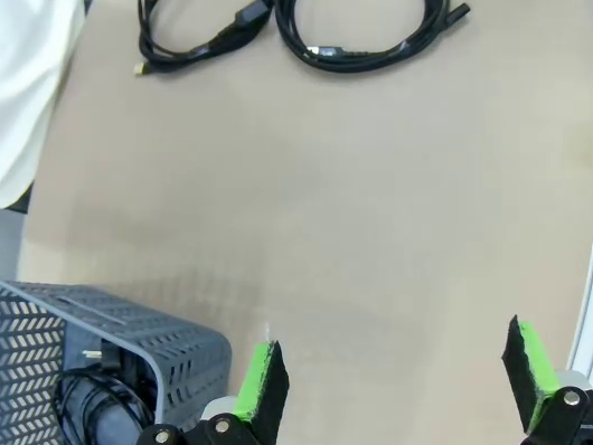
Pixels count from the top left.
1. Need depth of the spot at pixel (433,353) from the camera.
approximately 12.0 in
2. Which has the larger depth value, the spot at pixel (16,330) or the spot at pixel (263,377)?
the spot at pixel (16,330)
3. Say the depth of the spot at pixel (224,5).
approximately 15.2 in
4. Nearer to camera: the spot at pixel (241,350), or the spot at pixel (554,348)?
the spot at pixel (554,348)
